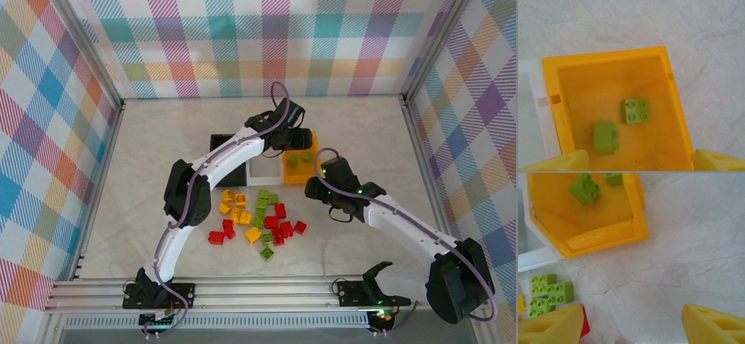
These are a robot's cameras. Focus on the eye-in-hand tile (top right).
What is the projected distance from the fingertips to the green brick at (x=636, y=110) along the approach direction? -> about 11.1 cm
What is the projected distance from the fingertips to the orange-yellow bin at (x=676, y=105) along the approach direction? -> about 7.9 cm
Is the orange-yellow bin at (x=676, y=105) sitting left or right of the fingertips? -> right
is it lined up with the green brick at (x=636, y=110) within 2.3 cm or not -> no
